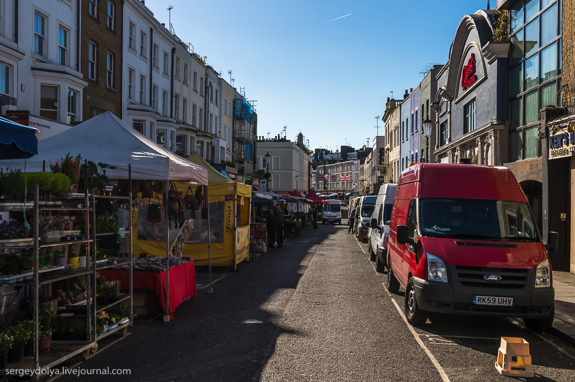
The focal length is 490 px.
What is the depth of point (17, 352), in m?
5.297
